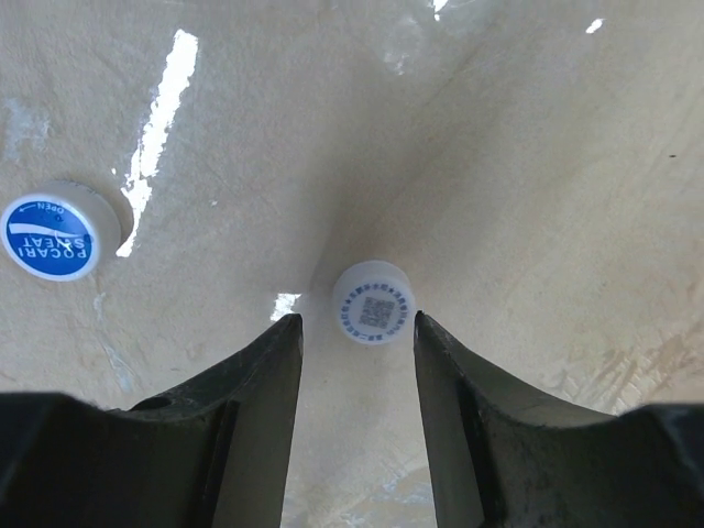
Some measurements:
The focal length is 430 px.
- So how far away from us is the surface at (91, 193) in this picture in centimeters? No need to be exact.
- 14 centimeters
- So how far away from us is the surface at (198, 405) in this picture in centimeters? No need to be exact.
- 7 centimeters
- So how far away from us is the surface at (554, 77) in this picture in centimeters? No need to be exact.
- 14 centimeters
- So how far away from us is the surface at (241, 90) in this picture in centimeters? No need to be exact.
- 13 centimeters
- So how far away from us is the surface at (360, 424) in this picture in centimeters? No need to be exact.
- 19 centimeters
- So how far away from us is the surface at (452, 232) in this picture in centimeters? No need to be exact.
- 16 centimeters
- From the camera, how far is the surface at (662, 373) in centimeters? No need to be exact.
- 20 centimeters
